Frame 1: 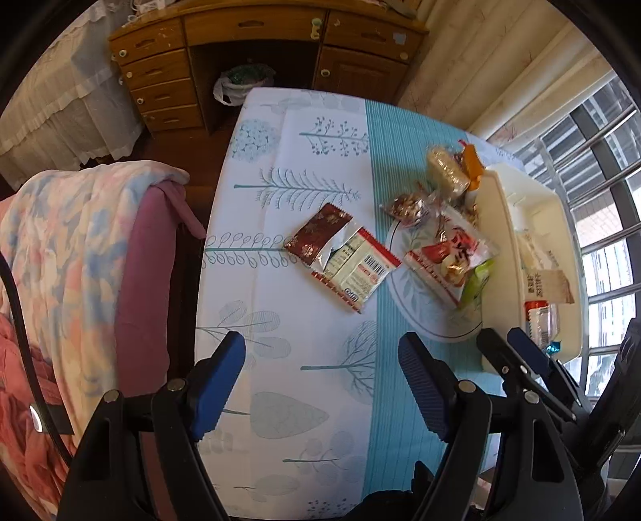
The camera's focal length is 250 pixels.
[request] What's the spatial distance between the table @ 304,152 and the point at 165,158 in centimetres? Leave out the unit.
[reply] 105.8
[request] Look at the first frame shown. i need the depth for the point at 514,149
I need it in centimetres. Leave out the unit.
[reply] 40.4
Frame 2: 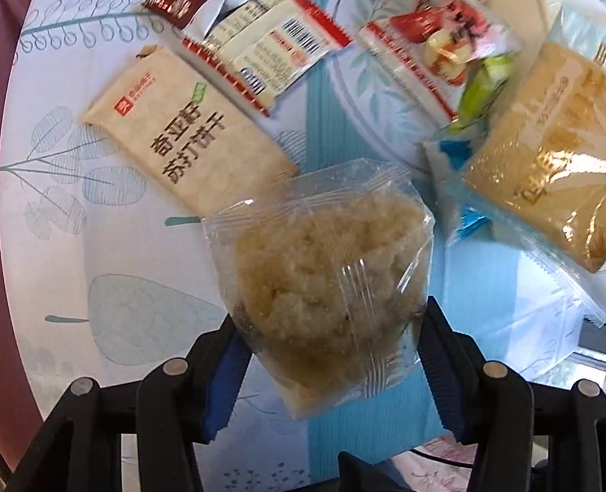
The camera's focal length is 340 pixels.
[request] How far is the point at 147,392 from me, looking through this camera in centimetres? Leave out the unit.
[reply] 6.8
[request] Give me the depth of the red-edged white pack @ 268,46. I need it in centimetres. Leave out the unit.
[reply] 17.5
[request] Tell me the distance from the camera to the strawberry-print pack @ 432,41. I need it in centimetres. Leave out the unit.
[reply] 18.6
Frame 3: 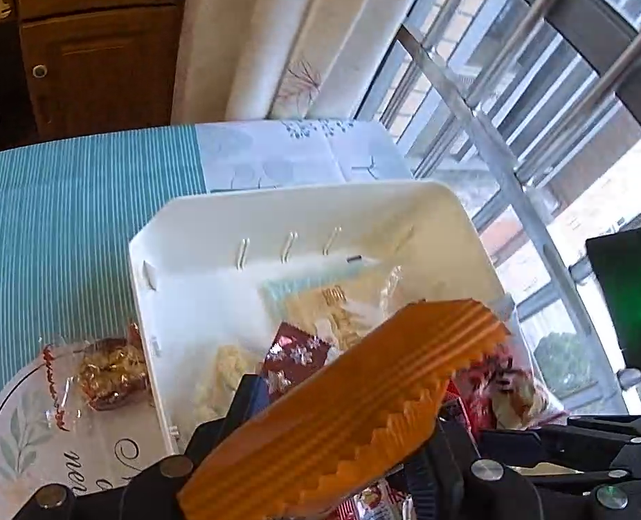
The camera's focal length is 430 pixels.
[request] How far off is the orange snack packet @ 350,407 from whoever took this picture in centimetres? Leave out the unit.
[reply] 8.0
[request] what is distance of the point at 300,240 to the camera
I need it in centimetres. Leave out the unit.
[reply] 34.1
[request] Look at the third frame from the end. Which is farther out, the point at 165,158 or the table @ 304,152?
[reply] point at 165,158
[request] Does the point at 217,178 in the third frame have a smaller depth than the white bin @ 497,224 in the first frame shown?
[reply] No
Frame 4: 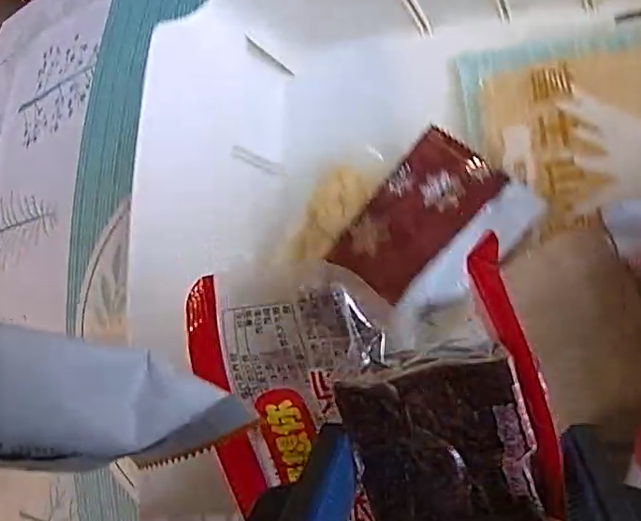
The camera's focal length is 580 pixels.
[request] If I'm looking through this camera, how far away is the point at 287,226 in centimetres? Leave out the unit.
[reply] 26.2
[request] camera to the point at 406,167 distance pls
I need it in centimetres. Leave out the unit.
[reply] 20.7
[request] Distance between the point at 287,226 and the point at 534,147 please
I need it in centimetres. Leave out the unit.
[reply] 11.8
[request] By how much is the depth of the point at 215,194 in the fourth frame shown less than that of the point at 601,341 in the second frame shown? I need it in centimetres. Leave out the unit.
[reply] 18.2
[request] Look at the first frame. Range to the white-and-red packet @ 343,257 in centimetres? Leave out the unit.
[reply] 27.8
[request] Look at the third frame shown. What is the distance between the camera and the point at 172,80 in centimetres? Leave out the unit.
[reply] 88.6
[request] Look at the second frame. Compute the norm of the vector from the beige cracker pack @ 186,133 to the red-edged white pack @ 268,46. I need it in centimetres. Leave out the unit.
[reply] 7.2
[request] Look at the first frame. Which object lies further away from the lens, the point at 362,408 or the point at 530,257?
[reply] point at 530,257
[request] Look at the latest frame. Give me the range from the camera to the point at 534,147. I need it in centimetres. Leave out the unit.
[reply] 19.2
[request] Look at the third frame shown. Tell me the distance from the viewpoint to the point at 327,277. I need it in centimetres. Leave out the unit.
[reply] 35.8
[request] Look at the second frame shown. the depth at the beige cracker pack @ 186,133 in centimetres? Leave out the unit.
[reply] 16.8
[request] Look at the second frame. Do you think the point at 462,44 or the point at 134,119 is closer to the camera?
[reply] point at 134,119
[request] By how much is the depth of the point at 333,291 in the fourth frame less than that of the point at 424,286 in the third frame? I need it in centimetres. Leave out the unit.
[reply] 23.9
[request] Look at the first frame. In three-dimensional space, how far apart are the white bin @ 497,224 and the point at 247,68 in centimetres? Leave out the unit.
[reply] 129.0
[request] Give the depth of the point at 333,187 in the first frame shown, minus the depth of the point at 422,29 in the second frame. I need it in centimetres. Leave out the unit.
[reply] 12.9
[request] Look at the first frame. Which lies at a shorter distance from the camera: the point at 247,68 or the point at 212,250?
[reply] point at 212,250
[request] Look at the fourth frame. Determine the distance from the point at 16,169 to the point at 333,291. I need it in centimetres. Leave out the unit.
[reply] 39.1
